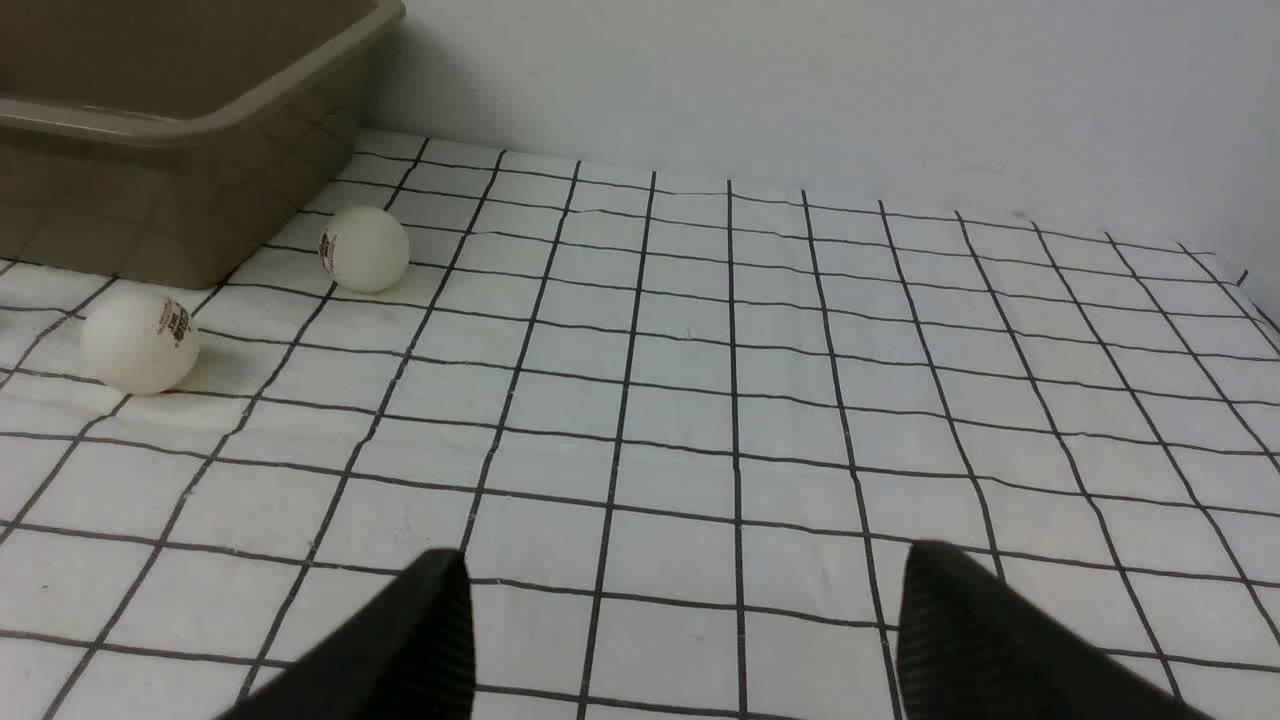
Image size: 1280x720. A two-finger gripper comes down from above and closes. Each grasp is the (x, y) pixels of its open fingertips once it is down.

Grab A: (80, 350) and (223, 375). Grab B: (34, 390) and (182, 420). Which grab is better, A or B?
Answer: A

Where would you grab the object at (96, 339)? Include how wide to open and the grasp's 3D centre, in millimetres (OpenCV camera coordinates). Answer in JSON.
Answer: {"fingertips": [[37, 361], [255, 374]], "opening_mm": 81, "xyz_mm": [-199, -3, 354]}

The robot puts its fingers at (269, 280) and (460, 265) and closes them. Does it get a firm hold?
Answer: No

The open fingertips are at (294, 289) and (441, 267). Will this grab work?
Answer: No

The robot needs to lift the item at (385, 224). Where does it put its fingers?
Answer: [[338, 300], [416, 255]]

